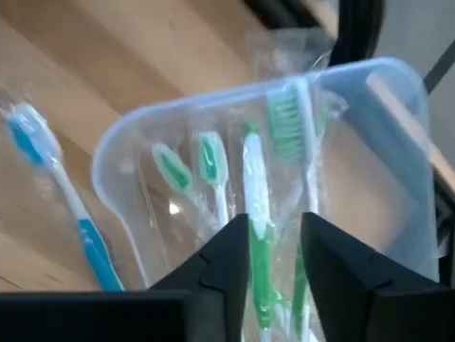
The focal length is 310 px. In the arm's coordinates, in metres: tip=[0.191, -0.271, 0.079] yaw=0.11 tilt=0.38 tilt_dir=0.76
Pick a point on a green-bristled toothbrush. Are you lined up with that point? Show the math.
Green-bristled toothbrush: at (254, 164)
Going straight down, the gripper lands at: (233, 188)
Error right in the image ≈ 0.010 m
Error up in the image ≈ 0.014 m
Image right, in the arm's axes = (cos(yaw), sin(yaw)) = (cos(0.11), sin(0.11)) = (0.994, 0.110)
Image up, in the arm's axes = (-sin(yaw), cos(yaw)) = (-0.110, 0.994)
Move = error right × image right + error up × image up = 0.010 × (0.994, 0.110) + 0.014 × (-0.110, 0.994) = (0.008, 0.015) m
New position = tip + move = (0.191, -0.271) + (0.008, 0.015) = (0.199, -0.256) m
Length of the move = √(0.008² + 0.015²) = 0.017 m
Lined up (within 0.02 m)? 0.017 < 0.02, so yes
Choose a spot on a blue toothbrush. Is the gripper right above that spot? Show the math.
Blue toothbrush: at (32, 137)
Going straight down, the gripper lands at: (233, 188)
Error right in the image ≈ -0.097 m
Error up in the image ≈ 0.030 m
Image right, in the arm's axes = (cos(yaw), sin(yaw)) = (cos(0.11), sin(0.11)) = (0.994, 0.110)
Image up, in the arm's axes = (-sin(yaw), cos(yaw)) = (-0.110, 0.994)
Move = error right × image right + error up × image up = -0.097 × (0.994, 0.110) + 0.030 × (-0.110, 0.994) = (-0.100, 0.019) m
New position = tip + move = (0.191, -0.271) + (-0.100, 0.019) = (0.091, -0.252) m
Length of the move = √((-0.100)² + 0.019²) = 0.102 m
Lined up (within 0.02 m)? 0.102 ≥ 0.02, so no
